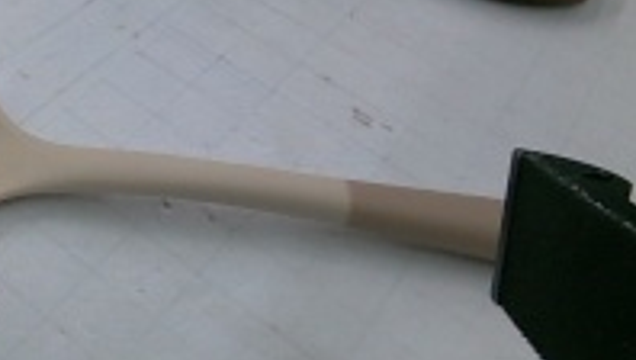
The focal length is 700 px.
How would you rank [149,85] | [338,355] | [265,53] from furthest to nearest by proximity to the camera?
[265,53]
[149,85]
[338,355]

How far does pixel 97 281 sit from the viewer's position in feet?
0.630

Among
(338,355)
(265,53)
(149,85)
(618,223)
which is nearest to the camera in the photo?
(618,223)

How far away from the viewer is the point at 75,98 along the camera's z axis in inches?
8.99

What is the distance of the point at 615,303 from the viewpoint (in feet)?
0.290

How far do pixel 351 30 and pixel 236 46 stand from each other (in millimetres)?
51

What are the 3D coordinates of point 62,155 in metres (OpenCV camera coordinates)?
(-0.077, -0.007, 0.201)

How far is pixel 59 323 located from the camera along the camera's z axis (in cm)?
18.1

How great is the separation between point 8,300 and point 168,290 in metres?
0.045

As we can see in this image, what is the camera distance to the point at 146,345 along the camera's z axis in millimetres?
185

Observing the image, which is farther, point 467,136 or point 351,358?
point 467,136

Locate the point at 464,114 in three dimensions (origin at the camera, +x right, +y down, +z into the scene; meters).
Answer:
(0.053, -0.025, 0.277)

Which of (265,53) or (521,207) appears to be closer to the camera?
(521,207)

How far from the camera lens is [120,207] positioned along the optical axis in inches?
8.21

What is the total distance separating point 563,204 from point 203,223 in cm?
13.5

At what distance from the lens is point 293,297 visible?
0.682 feet

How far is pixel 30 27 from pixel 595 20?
246 mm

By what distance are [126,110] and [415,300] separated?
0.364 feet

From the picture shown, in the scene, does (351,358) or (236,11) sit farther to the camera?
(236,11)

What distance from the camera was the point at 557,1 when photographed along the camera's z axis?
1.080 ft

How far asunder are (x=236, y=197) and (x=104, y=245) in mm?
42

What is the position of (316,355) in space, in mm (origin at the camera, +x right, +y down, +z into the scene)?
(-1, 48, 199)

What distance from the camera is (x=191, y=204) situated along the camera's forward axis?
0.217 meters
